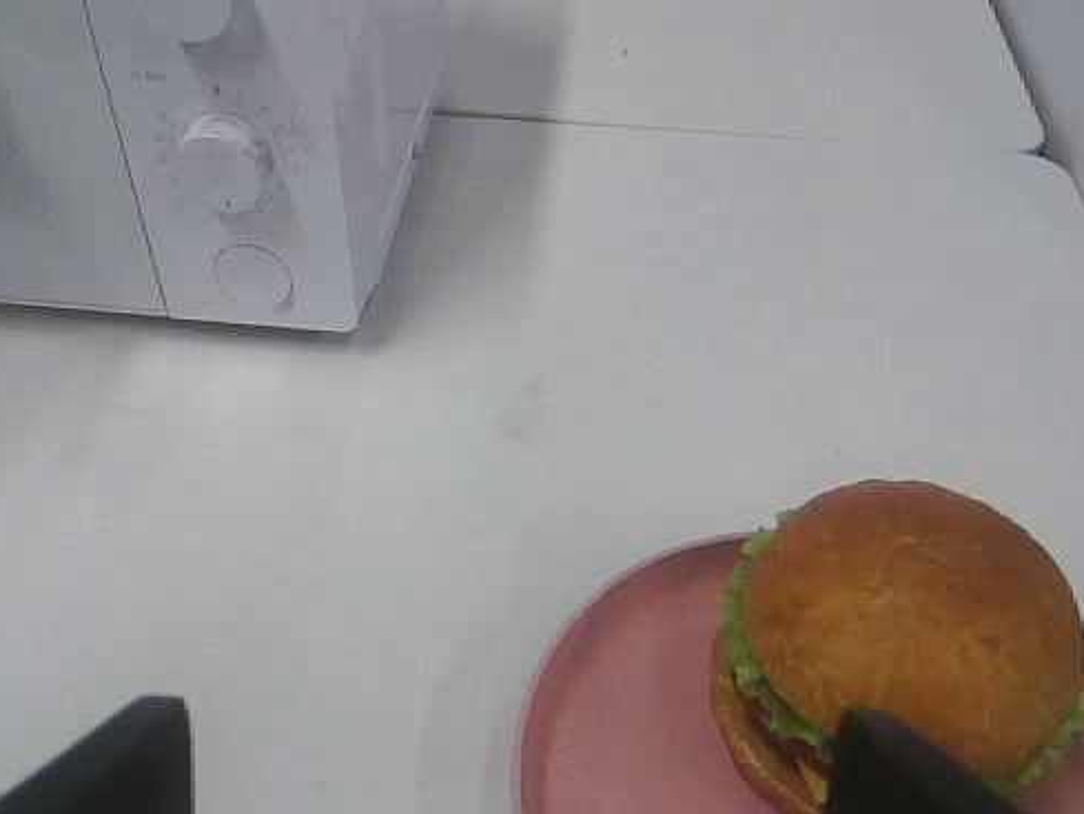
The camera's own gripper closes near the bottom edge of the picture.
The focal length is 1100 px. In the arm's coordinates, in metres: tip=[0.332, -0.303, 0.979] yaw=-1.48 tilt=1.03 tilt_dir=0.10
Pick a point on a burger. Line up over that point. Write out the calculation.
Burger: pixel (892, 597)
Going straight down, the gripper lands: below the picture
Error right in the picture ≈ 0.110 m
Error up in the picture ≈ 0.123 m
Picture right, in the arm's axes = (cos(yaw), sin(yaw)) = (cos(-1.48), sin(-1.48)) = (0.091, -0.996)
Picture up, in the arm's axes = (-sin(yaw), cos(yaw)) = (0.996, 0.091)
Move = error right × picture right + error up × picture up = 0.110 × (0.091, -0.996) + 0.123 × (0.996, 0.091) = (0.133, -0.098) m
Target = tip + move = (0.332, -0.303) + (0.133, -0.098) = (0.465, -0.401) m
Length of the move = √(0.133² + (-0.098)²) = 0.165 m
Lined up already (within 0.02 m)? 0.165 ≥ 0.02, so no
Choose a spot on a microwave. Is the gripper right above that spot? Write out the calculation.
Microwave: pixel (198, 160)
Going straight down, the gripper lands: below the picture
Error right in the picture ≈ -0.126 m
Error up in the picture ≈ 0.338 m
Picture right, in the arm's axes = (cos(yaw), sin(yaw)) = (cos(-1.48), sin(-1.48)) = (0.091, -0.996)
Picture up, in the arm's axes = (-sin(yaw), cos(yaw)) = (0.996, 0.091)
Move = error right × picture right + error up × picture up = -0.126 × (0.091, -0.996) + 0.338 × (0.996, 0.091) = (0.325, 0.156) m
Target = tip + move = (0.332, -0.303) + (0.325, 0.156) = (0.657, -0.147) m
Length of the move = √(0.325² + 0.156²) = 0.361 m
Lined up (within 0.02 m)? 0.361 ≥ 0.02, so no
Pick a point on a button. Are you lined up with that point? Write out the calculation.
Button: pixel (251, 276)
Going straight down, the gripper lands: below the picture
Error right in the picture ≈ -0.119 m
Error up in the picture ≈ 0.348 m
Picture right, in the arm's axes = (cos(yaw), sin(yaw)) = (cos(-1.48), sin(-1.48)) = (0.091, -0.996)
Picture up, in the arm's axes = (-sin(yaw), cos(yaw)) = (0.996, 0.091)
Move = error right × picture right + error up × picture up = -0.119 × (0.091, -0.996) + 0.348 × (0.996, 0.091) = (0.336, 0.150) m
Target = tip + move = (0.332, -0.303) + (0.336, 0.150) = (0.668, -0.153) m
Length of the move = √(0.336² + 0.150²) = 0.368 m
Lined up (within 0.02 m)? 0.368 ≥ 0.02, so no
